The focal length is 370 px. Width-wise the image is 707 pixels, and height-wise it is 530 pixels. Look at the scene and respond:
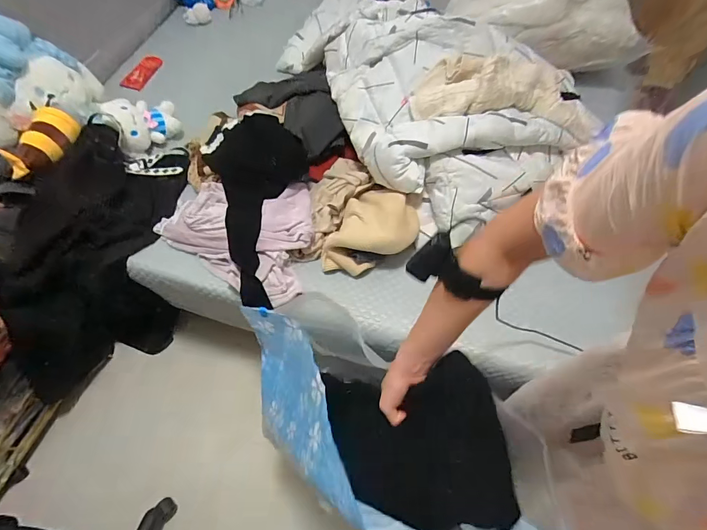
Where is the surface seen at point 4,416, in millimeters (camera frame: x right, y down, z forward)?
(-1064, 462, 1131)

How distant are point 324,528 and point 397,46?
1491 mm

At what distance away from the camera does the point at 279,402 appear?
0.74 m

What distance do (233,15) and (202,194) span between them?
1232 millimetres

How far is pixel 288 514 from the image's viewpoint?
1.18 meters

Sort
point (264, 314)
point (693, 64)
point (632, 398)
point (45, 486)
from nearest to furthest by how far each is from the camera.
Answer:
1. point (632, 398)
2. point (264, 314)
3. point (45, 486)
4. point (693, 64)

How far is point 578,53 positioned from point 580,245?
1.32m

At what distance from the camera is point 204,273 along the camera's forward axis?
3.379 ft

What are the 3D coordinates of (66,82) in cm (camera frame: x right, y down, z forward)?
(-93.6, -59.5, 120.9)

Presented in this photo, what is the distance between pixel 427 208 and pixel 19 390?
135.9 centimetres

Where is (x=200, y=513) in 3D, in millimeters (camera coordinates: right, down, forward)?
(-475, 771, 1152)

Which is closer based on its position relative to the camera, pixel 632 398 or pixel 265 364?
pixel 632 398

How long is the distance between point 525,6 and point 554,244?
1288 millimetres

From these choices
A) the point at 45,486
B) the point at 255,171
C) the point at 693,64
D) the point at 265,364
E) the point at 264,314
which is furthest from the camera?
the point at 693,64

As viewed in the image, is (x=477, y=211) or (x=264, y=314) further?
(x=477, y=211)

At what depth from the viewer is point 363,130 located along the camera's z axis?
3.638 feet

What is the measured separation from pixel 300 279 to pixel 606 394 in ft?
2.33

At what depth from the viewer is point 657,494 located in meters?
0.33

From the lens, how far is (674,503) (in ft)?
1.03

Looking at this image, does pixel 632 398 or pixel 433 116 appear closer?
pixel 632 398

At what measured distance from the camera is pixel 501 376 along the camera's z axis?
2.956 ft

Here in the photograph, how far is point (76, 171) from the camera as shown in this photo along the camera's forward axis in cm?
107.2

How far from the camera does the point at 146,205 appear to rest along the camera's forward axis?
3.774 ft
